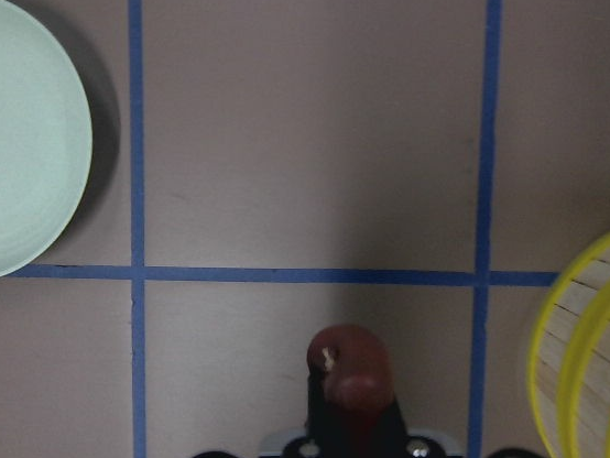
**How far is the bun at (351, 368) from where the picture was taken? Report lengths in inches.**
Depth: 5.0 in.

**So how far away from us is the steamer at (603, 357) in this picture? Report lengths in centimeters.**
That's 25.3 cm.

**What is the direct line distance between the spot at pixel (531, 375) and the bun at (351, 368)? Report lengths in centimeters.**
roughly 25.7 cm

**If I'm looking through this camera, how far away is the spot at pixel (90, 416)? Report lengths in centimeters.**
The spot at pixel (90, 416) sits about 38.4 cm away.

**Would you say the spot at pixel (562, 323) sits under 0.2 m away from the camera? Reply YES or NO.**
NO

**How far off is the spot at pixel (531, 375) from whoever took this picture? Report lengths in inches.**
Approximately 13.2 in.

